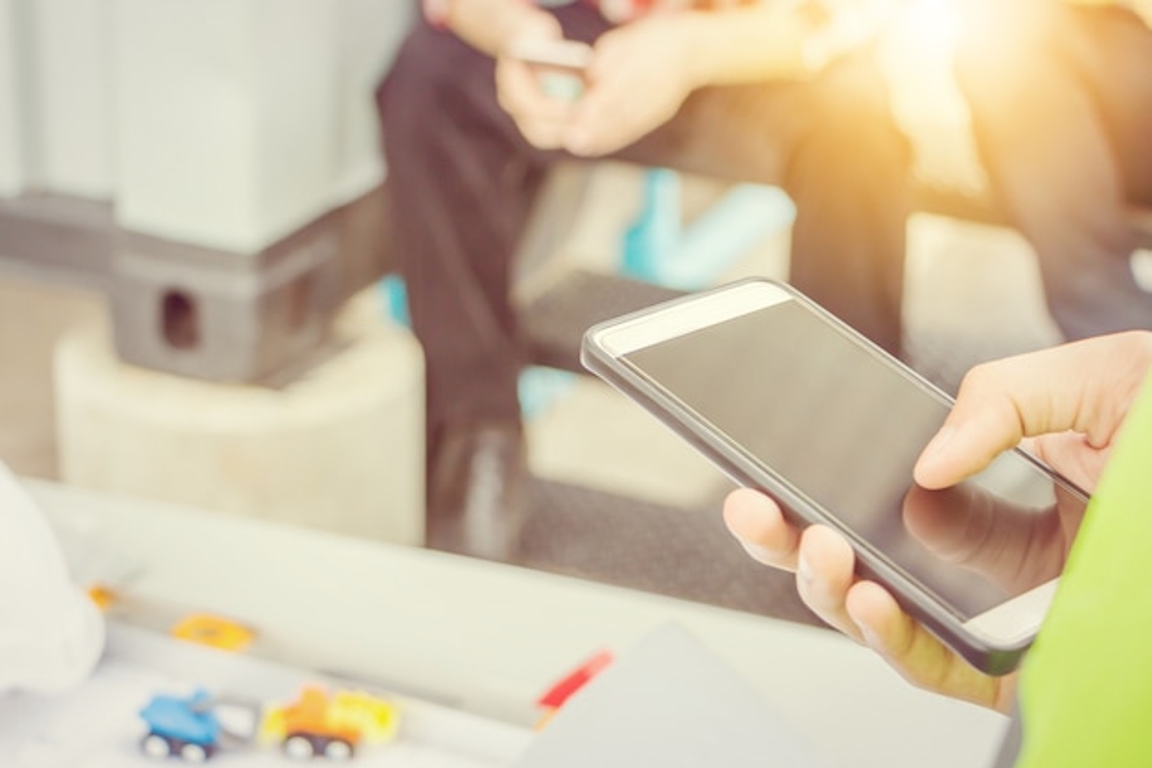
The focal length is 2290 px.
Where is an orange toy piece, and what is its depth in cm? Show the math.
Location: (330, 722)
Edge pixels: (262, 730), (398, 717)
Size in pixels = √((398 − 262)² + (730 − 717)²) = 137 px
Actual size ≈ 7.1 cm
Depth = focal length × actual size ÷ size in pixels = 2290 × 7.1 ÷ 137 = 118.7 cm
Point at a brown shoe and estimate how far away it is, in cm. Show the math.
Location: (479, 490)
Edge pixels: (470, 553), (488, 422)
Size in pixels = √((488 − 470)² + (553 − 422)²) = 132 px
Actual size ≈ 11.8 cm
Depth = focal length × actual size ÷ size in pixels = 2290 × 11.8 ÷ 132 = 204.7 cm
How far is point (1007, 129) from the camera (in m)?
1.694
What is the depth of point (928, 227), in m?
1.745
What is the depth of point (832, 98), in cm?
174.2
